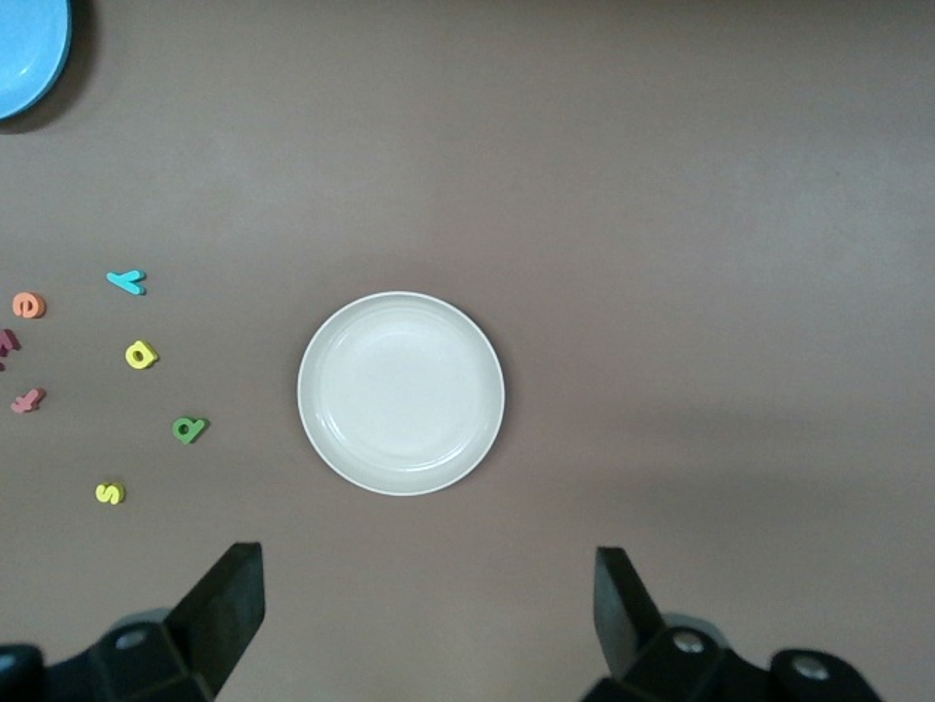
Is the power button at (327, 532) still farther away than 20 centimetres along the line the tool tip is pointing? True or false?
not in view
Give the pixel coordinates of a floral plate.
floral plate not visible
